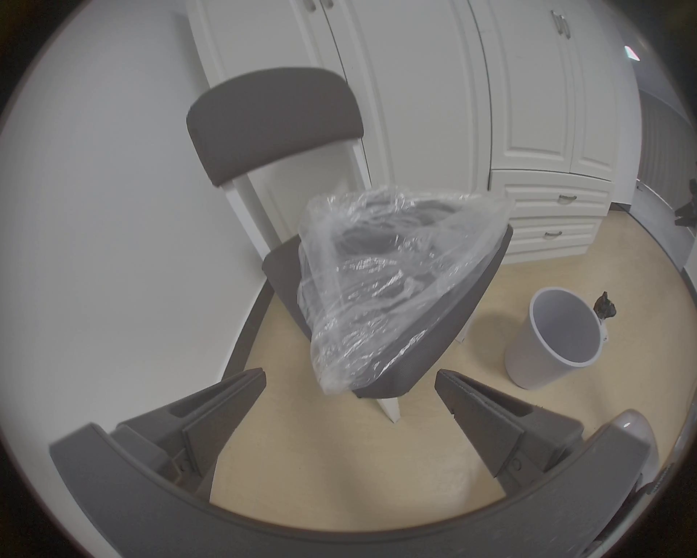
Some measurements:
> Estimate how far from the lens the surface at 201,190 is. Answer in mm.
567 mm
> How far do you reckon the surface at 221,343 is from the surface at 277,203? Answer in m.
0.559 m
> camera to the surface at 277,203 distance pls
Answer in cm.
61.6 cm
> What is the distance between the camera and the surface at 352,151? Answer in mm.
440 mm
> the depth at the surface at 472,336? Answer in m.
0.552 m
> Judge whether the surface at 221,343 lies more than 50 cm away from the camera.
yes
